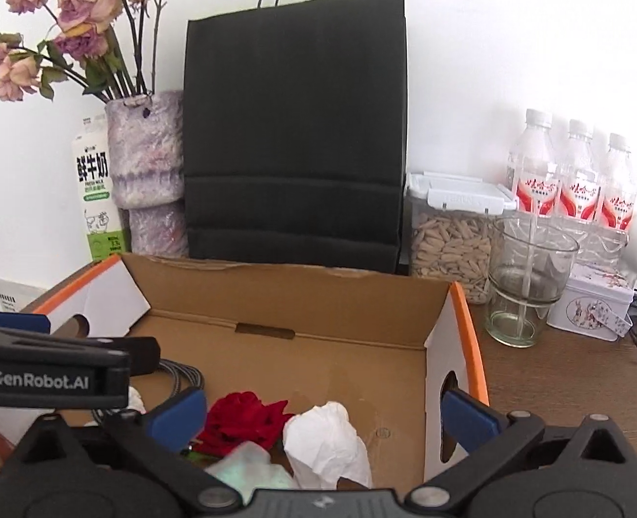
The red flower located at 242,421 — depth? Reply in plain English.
It's about 19.1 centimetres away.
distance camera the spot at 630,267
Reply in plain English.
Depth: 35.1 centimetres.
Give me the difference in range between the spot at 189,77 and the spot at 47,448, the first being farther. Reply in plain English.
The spot at 189,77 is 30.6 centimetres farther back.
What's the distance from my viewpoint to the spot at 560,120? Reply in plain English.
I'd estimate 35.8 centimetres.
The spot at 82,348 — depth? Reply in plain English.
Looks like 10.0 centimetres.
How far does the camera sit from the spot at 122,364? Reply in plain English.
Somewhere near 10.7 centimetres.
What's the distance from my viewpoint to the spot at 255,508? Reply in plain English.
Somewhere near 4.8 centimetres.
